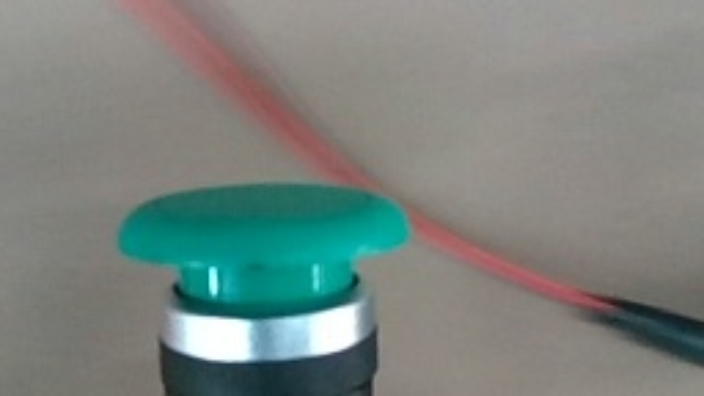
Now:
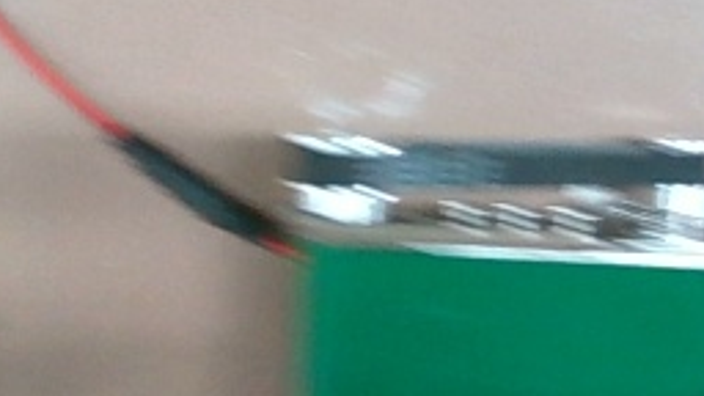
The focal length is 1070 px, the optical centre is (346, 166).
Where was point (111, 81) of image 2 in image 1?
[564, 239]
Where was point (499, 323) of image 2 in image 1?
out of view
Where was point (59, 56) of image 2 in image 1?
[487, 228]
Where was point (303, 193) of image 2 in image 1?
out of view
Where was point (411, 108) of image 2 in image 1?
out of view
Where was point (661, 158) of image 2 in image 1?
out of view
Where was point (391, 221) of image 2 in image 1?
out of view
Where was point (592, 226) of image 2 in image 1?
out of view
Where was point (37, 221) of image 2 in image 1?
out of view
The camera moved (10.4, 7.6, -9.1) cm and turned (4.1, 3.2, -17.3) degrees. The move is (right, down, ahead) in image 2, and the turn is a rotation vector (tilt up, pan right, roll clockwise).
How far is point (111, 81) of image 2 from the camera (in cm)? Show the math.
Same point in image 1: (564, 239)
Lens distortion: small
Without the rotation = (564, 239) rotated by (-4.1, -3.2, 17.3) degrees = (462, 367)
Parallax in x = 462 - 111 = 351 px
Pixels from centre = 462 - 346 = 116 px
Depth = (focal length * move right - pixels from centre * move ahead) / parallax = (1070 * 10.4 - 116 * (-9.1)) / 351 = (11128 - (-1055.6)) / 351 = 12183.6 / 351 = 34.7 cm
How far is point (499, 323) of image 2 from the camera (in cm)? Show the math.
Same point in image 1: out of view, so can't triangulate
Depth: about 28.4 cm
